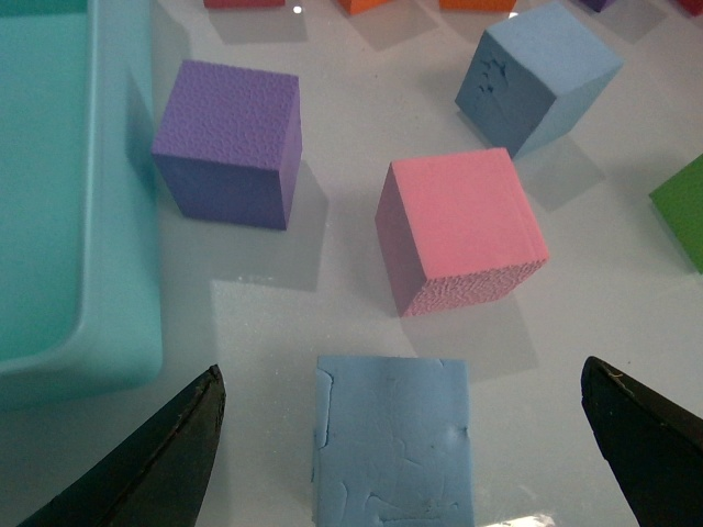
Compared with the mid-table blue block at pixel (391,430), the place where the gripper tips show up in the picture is higher.
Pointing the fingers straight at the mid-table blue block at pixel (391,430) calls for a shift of 0.6 centimeters right and 6.0 centimeters down.
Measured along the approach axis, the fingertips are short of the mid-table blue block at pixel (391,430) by 3.0 centimeters.
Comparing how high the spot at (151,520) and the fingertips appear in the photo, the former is lower.
